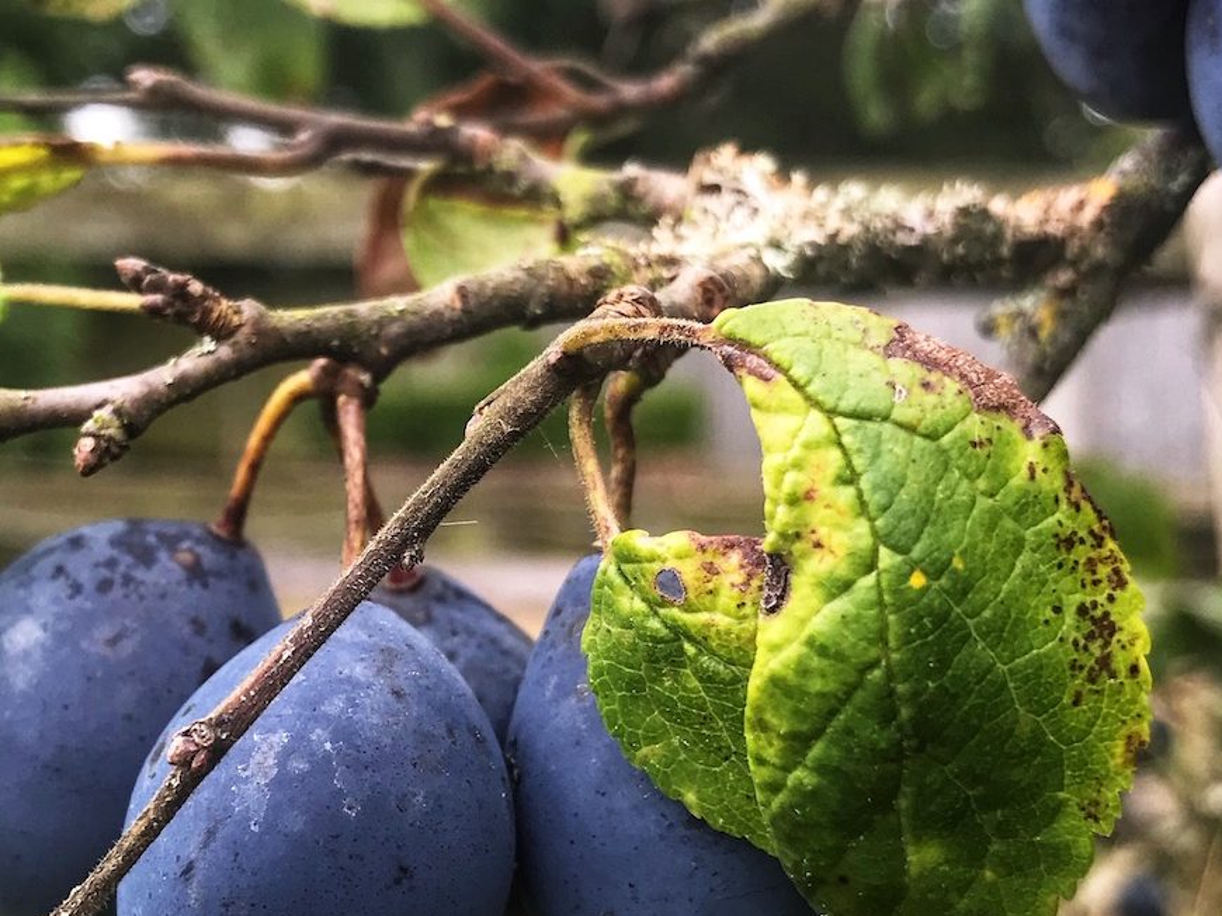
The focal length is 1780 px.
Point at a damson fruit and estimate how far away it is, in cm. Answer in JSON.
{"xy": [646, 884], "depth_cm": 11.0}
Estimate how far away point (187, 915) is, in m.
0.107
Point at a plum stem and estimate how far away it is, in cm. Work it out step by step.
Pixel: (356, 462)
Endpoints: (351, 373), (358, 555)
Size in the image = √((358 − 351)² + (555 − 373)²) = 182 px
Actual size ≈ 1.3 cm
Distance = focal length × actual size / size in the image = 1780 × 1.3 / 182 = 12.7 cm
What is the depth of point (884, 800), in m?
0.098
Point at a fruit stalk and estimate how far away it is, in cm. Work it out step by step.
Pixel: (260, 450)
Endpoints: (221, 534), (301, 368)
Size in the image = √((301 − 221)² + (534 − 368)²) = 184 px
Actual size ≈ 1.4 cm
Distance = focal length × actual size / size in the image = 1780 × 1.4 / 184 = 13.5 cm
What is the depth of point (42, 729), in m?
0.124
